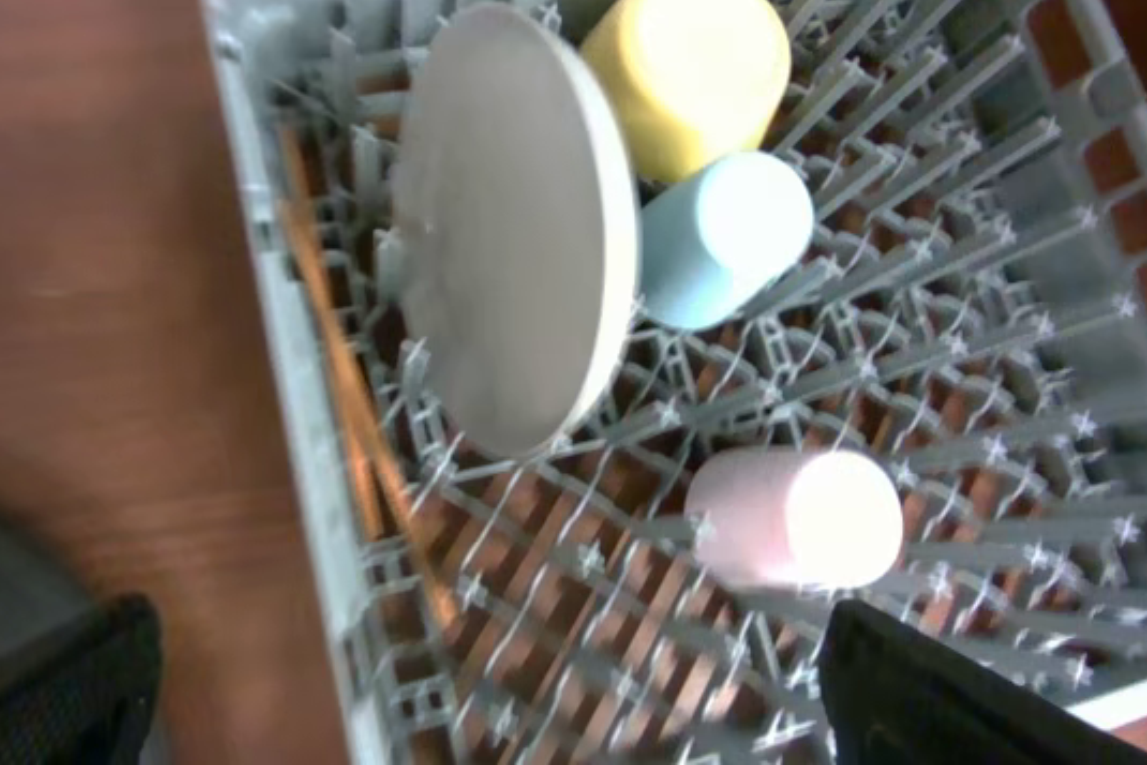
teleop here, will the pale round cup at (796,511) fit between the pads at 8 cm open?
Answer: yes
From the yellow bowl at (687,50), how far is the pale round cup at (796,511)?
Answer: 23.9 cm
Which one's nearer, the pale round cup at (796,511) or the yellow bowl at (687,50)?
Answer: the pale round cup
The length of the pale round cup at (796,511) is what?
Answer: 9.1 cm
